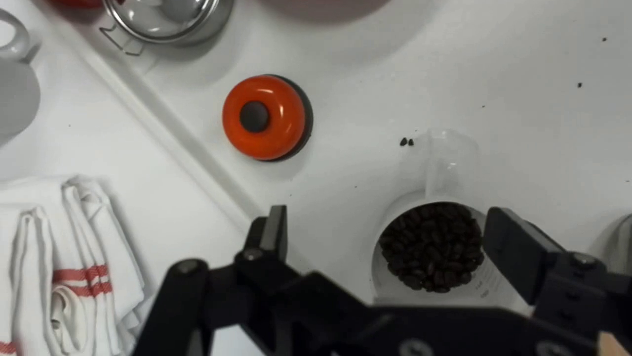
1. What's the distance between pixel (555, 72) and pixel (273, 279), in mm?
Approx. 269 mm.
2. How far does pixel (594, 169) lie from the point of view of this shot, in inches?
Approx. 10.5 in.
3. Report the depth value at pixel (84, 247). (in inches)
Approx. 12.3 in.
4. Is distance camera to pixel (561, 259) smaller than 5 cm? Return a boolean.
False
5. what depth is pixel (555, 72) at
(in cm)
Approx. 26.5 cm.
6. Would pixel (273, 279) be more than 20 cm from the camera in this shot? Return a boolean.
False
